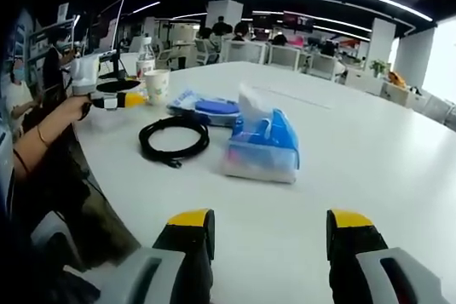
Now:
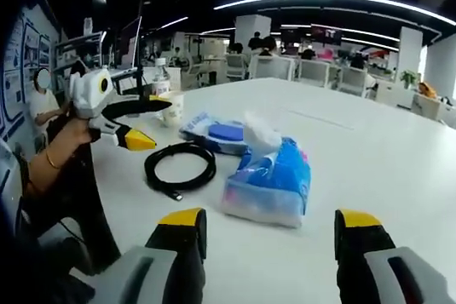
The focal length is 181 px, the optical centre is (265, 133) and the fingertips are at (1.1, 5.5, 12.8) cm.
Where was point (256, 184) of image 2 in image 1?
[256, 143]
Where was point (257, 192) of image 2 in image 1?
[257, 150]
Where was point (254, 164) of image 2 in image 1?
[251, 128]
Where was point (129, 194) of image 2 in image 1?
[124, 166]
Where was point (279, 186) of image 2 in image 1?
[277, 144]
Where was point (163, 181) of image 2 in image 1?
[159, 151]
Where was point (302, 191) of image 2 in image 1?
[296, 148]
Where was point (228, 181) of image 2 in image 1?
[229, 143]
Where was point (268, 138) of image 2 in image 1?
[262, 106]
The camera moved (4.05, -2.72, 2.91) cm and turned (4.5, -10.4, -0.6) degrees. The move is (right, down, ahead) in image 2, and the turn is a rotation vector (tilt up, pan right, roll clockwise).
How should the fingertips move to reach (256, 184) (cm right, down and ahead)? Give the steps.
Same point in image 1: (256, 143)
Lens distortion: small
With the camera's turn undone = (256, 143) rotated by (-4.5, 10.4, 0.6) degrees = (289, 158)
Shift in x = 289 − 256 = 33 px
Pixels from centre = 289 − 265 = 24 px
Depth = (focal length × move right − pixels from centre × move ahead) / shift = (181 × 4.05 − 24 × 2.91) / 33 = (733.05 − 69.84) / 33 = 663.21 / 33 = 20.1 cm
Right of the camera ≈ -1.0 cm
Down from the camera ≈ 5.9 cm
From the fingertips = (right, down, depth) − fingertips = (-1.0, 5.9, 20.1) − (1.1, 5.5, 12.8) = (-2.1, 0.4, 7.3) cm
Would the fingertips close on that exact spot? no
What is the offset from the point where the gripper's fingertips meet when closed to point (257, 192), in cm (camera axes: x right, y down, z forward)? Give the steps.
Same point in image 1: (257, 150)
Lens distortion: small
With the camera's turn undone = (257, 150) rotated by (-4.5, 10.4, 0.6) degrees = (290, 165)
Shift in x = 290 − 257 = 33 px
Pixels from centre = 290 − 265 = 25 px
Depth = (focal length × move right − pixels from centre × move ahead) / shift = (181 × 4.05 − 25 × 2.91) / 33 = (733.05 − 72.75) / 33 = 660.3 / 33 = 20.0 cm
Right of the camera ≈ -0.9 cm
Down from the camera ≈ 6.8 cm
From the fingertips = (right, down, depth) − fingertips = (-0.9, 6.8, 20.0) − (1.1, 5.5, 12.8) = (-2.0, 1.3, 7.2) cm
Would the fingertips close on that exact spot? no
